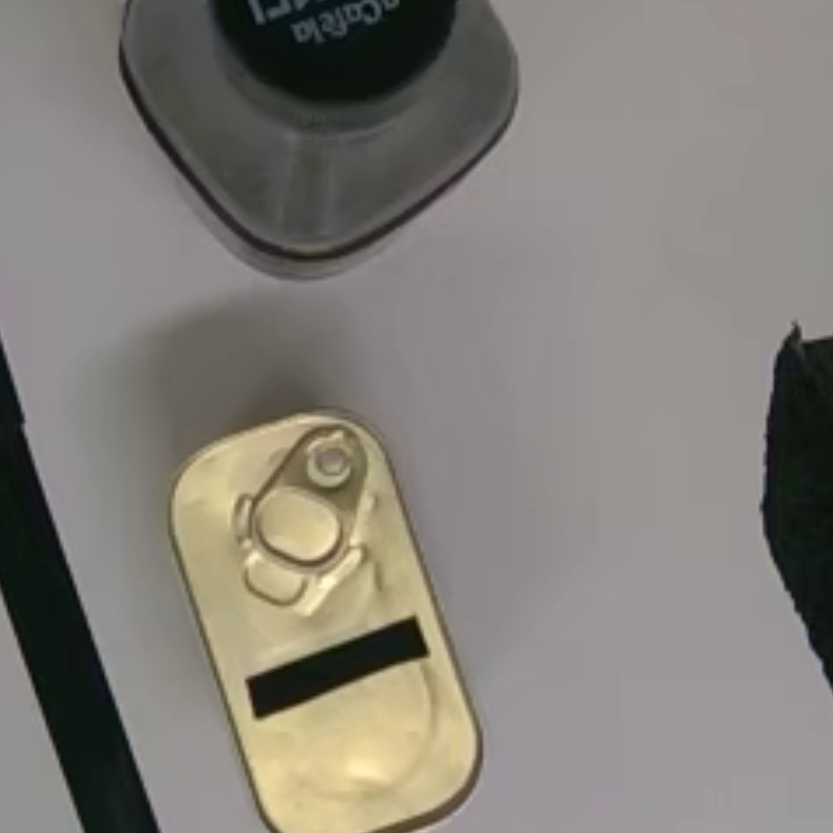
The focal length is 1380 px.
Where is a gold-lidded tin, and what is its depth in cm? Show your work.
Pixel: (292, 530)
Endpoints: (216, 669), (436, 598)
Span in pixels = √((436 - 216)² + (669 - 598)²) = 231 px
Real span ≈ 5.4 cm
Depth = focal length · real span / span in pixels = 1380 · 5.4 / 231 = 32.3 cm
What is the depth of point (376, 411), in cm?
37.3
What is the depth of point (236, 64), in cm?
21.3
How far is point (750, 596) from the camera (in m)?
0.379
